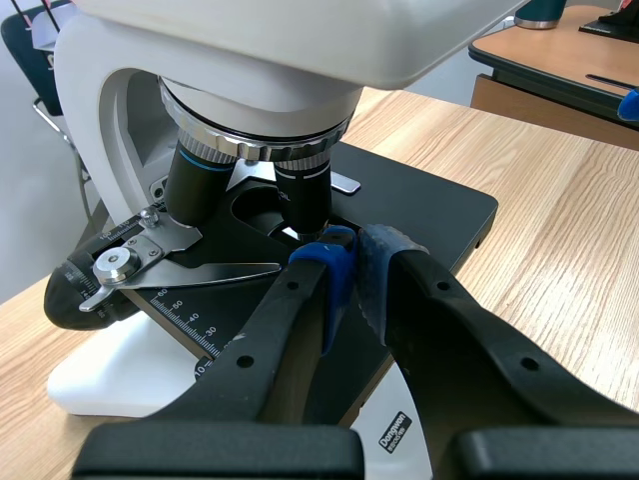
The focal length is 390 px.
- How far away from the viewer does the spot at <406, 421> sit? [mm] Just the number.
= 239
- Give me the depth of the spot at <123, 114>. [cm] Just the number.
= 17.2
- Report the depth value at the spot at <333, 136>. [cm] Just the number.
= 13.0
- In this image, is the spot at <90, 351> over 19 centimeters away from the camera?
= yes
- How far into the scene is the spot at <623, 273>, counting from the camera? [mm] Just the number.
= 380
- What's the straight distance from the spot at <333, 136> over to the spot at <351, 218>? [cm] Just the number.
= 5.7
